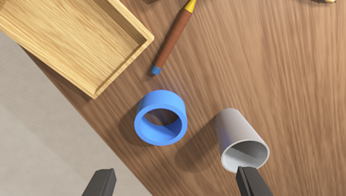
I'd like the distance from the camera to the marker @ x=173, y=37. about 0.302 meters
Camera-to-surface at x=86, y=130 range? about 1.299 meters
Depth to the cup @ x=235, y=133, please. about 0.314 meters
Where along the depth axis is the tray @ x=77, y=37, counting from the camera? about 0.311 meters
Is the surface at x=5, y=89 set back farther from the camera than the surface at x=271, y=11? yes
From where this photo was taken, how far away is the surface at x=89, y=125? about 1.281 meters
